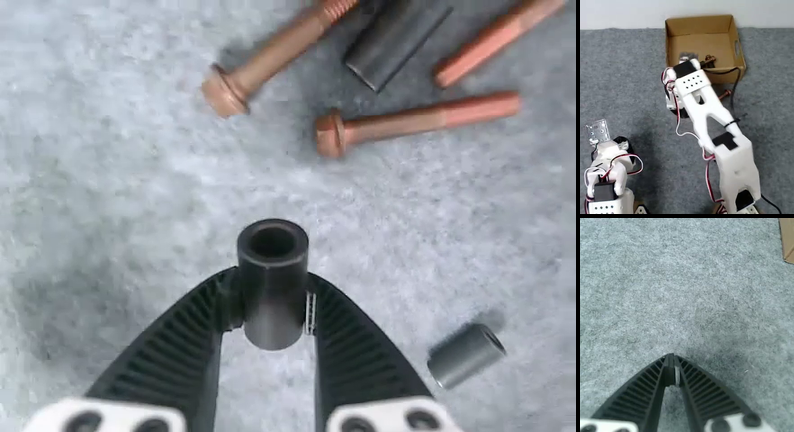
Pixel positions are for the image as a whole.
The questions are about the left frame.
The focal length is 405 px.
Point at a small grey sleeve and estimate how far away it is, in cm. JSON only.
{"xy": [464, 355], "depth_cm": 19.4}
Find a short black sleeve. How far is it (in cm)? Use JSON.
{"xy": [272, 270], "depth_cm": 10.5}
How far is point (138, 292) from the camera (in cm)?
19.2
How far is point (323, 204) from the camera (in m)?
0.172
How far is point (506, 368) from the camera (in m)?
0.217
